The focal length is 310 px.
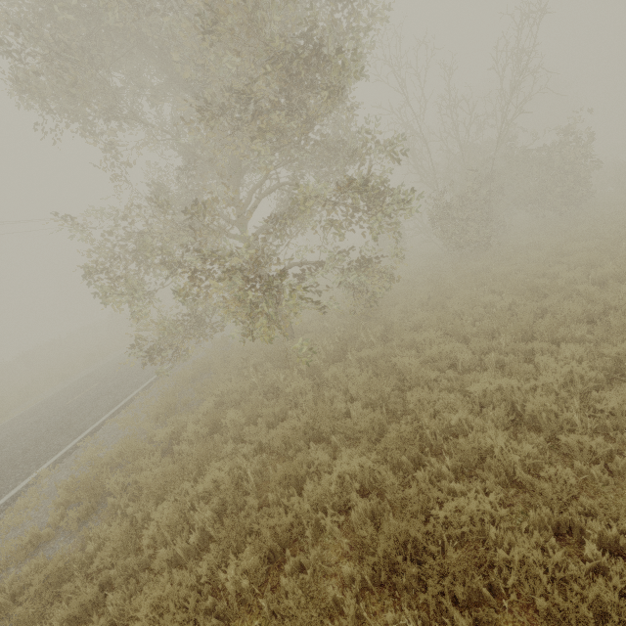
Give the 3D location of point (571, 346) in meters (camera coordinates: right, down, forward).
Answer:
(5.06, 0.66, 6.12)

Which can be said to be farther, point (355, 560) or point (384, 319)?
point (384, 319)

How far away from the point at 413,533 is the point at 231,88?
8805mm

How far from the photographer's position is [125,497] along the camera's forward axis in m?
6.25

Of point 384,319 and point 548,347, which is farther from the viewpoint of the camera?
point 384,319

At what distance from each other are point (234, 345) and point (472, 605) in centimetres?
1120

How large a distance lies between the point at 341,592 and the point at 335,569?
27 cm

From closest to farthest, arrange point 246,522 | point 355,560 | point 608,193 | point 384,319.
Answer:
point 355,560 < point 246,522 < point 384,319 < point 608,193

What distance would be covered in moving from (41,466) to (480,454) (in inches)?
433

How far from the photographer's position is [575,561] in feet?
10.4

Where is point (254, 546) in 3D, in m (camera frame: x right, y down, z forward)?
(-0.79, 3.19, 4.27)

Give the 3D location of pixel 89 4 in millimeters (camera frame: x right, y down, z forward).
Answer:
(-5545, -7656, 7766)

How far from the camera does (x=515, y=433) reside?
5164 millimetres

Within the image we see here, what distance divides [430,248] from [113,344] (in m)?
24.4

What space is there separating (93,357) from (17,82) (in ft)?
59.0

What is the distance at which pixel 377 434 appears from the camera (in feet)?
19.6

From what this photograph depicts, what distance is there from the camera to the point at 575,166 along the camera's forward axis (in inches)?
613

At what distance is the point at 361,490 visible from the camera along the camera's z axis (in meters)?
5.06

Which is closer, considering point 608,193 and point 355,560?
point 355,560

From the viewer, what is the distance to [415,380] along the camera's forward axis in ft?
23.0

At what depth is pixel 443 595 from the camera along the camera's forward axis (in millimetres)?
3436

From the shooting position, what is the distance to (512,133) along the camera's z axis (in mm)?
20984

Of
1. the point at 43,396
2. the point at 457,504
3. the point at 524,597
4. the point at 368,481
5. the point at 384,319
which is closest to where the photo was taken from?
the point at 524,597
